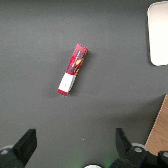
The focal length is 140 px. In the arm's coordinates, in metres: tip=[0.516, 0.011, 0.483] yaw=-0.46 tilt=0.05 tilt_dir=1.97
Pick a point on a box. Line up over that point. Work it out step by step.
Box: pixel (72, 68)
Spot straight below the gripper: (85, 83)
Offset right in the image ≈ -0.045 m
Offset up in the image ≈ 0.069 m
Image right, in the arm's axes = (cos(yaw), sin(yaw)) = (cos(-0.46), sin(-0.46)) = (0.896, -0.444)
Image up, in the arm's axes = (-sin(yaw), cos(yaw)) = (0.444, 0.896)
Move = offset right · image right + offset up · image up = -0.045 · (0.896, -0.444) + 0.069 · (0.444, 0.896) = (-0.010, 0.082) m
Goal = tip + move = (0.516, 0.011) + (-0.010, 0.082) = (0.506, 0.093) m
Distance to move = √((-0.010)² + 0.082²) = 0.083 m
Lined up before the move (within 0.02 m)? 0.083 ≥ 0.02, so no
